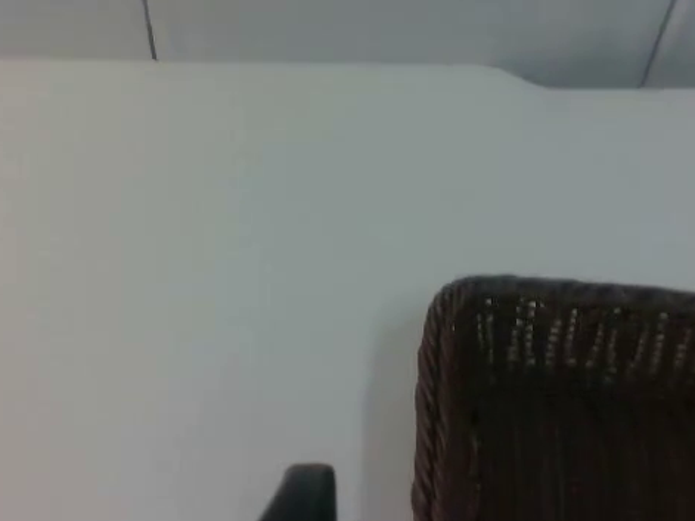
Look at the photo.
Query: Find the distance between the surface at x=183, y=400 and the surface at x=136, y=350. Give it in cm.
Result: 4.6
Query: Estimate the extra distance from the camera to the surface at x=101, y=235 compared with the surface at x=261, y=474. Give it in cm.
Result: 9.9
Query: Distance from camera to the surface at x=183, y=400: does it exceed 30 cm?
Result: yes
